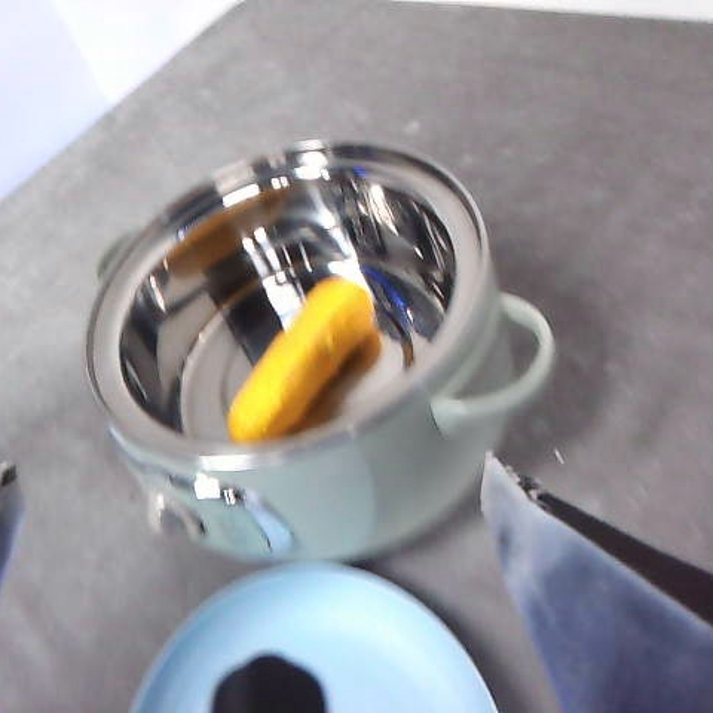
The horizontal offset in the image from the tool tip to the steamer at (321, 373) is 3.9 cm right.
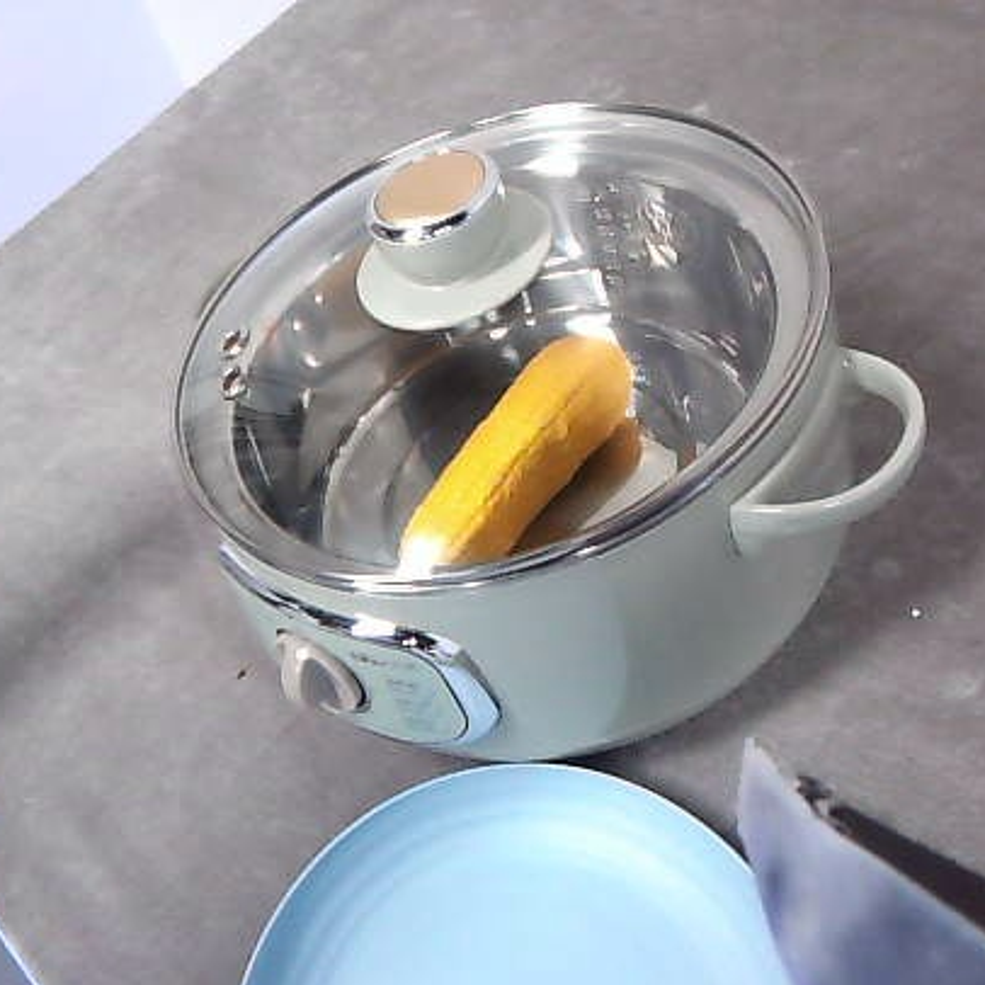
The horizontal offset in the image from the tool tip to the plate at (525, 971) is 5.3 cm right.
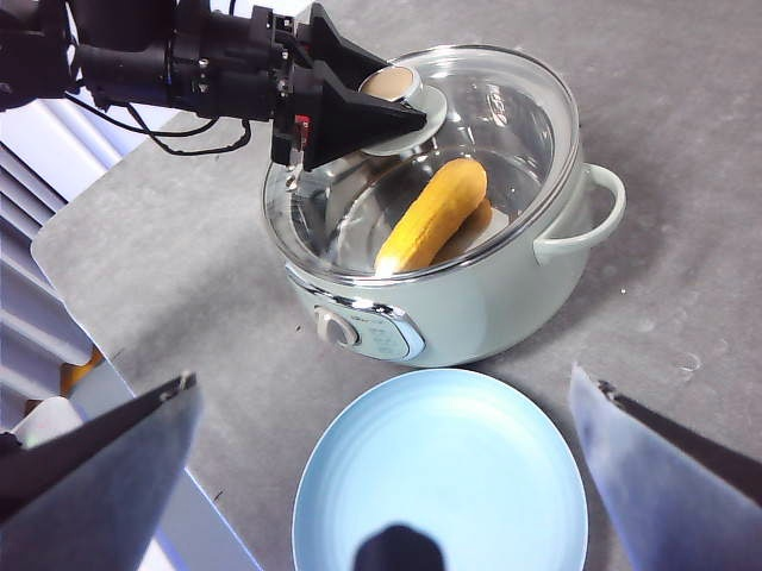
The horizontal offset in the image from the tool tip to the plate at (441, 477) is 3.6 cm right.
